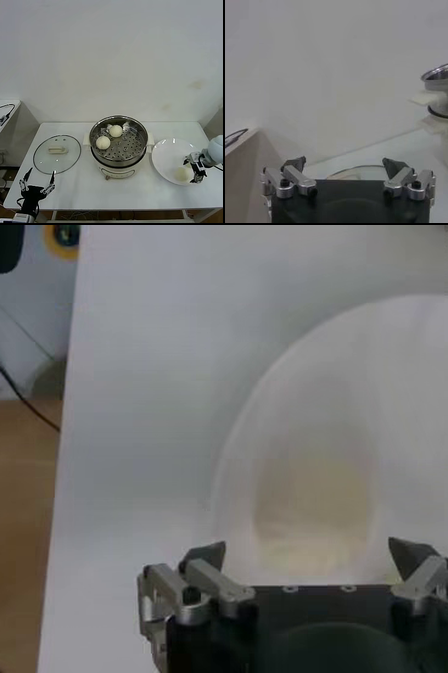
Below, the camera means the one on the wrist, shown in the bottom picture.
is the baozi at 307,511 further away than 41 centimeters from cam No
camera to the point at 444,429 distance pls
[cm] Its depth is about 27.0 centimeters.
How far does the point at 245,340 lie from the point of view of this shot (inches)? Its depth is about 10.9 inches.
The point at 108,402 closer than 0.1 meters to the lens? No
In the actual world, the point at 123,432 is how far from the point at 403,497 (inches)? Looks like 7.8 inches.
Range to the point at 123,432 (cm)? I'd say 27.5 centimeters.
